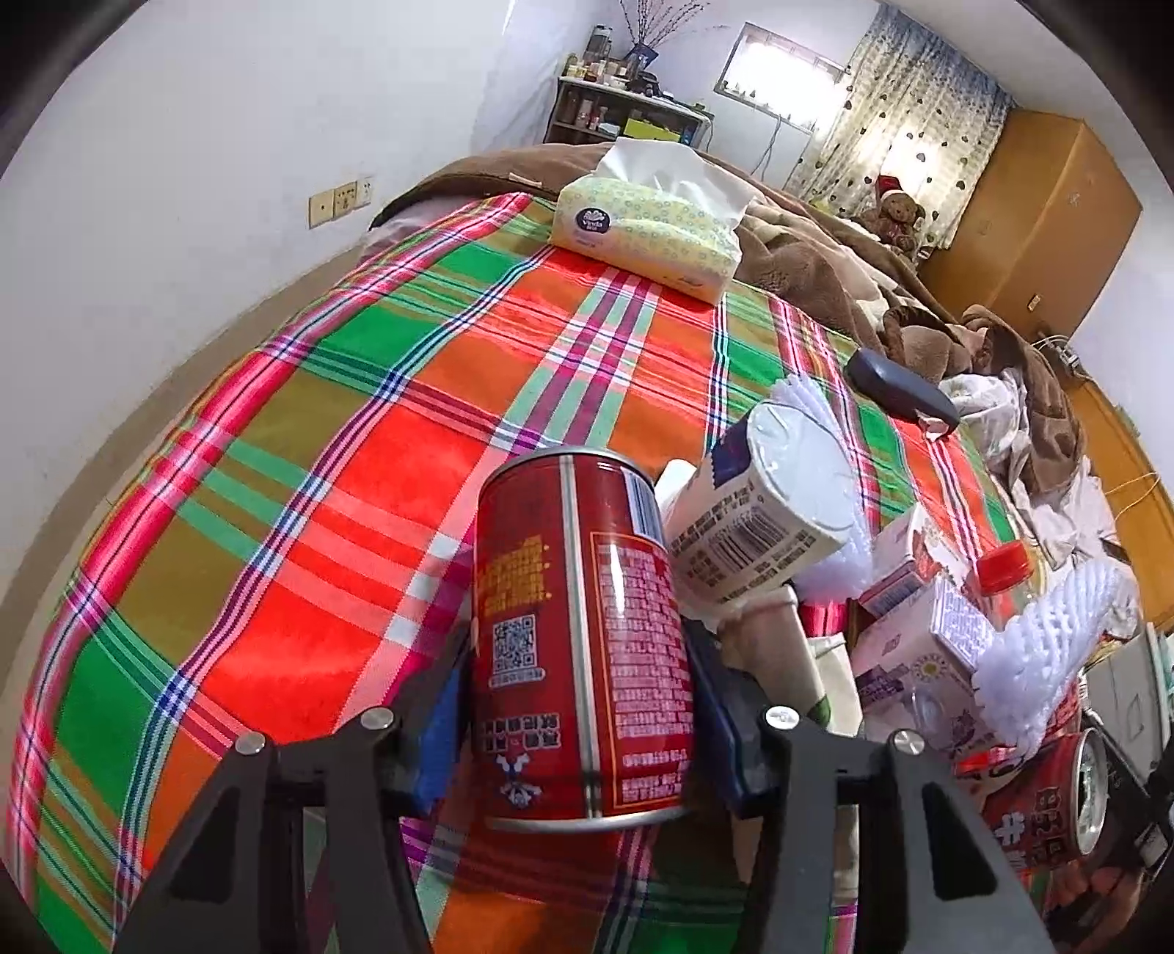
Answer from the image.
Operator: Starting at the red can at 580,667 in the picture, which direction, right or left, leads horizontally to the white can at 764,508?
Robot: right
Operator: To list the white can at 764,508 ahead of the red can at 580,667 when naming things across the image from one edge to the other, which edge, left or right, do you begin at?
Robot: right
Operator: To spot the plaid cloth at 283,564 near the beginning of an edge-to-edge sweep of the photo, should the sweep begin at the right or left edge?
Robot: left
